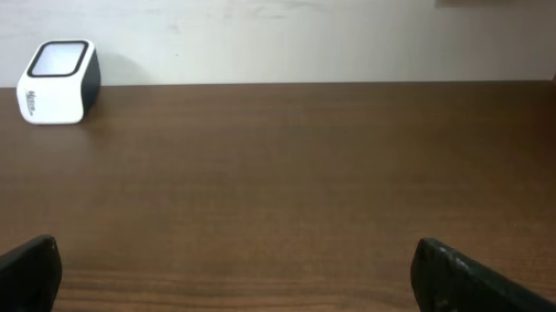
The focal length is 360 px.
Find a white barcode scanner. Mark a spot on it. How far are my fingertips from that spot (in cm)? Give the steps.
Where the fingertips would meet: pixel (233, 255), depth ≈ 9.5 cm
White barcode scanner: pixel (59, 82), depth ≈ 49.2 cm
Ahead = object depth - fingertip depth = 49.2 - 9.5 = 39.7 cm
Right of the fingertips ≈ -24.1 cm
Down from the fingertips ≈ -9.3 cm
Total distance = √(ahead² + right² + down²) = √(39.7² + (-24.1)² + (-9.3)²) = 47.4 cm
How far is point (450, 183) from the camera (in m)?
0.385
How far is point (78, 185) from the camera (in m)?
0.390
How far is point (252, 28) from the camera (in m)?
0.587
